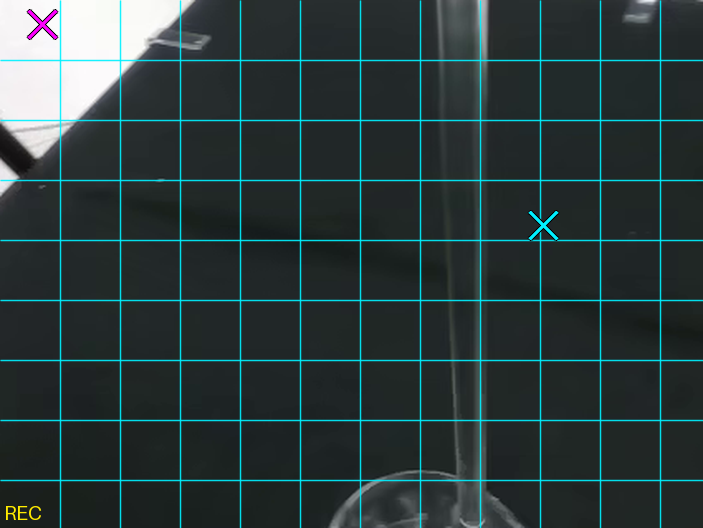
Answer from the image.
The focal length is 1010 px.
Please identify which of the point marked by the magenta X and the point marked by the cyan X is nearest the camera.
The point marked by the cyan X.
